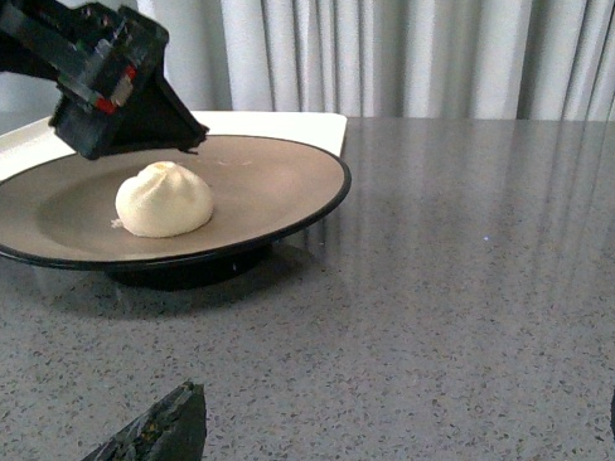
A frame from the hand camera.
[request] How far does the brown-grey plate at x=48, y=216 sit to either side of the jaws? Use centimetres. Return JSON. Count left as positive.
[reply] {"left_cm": 20.8}
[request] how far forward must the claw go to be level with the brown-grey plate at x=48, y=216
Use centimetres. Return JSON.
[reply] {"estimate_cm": 22.5}
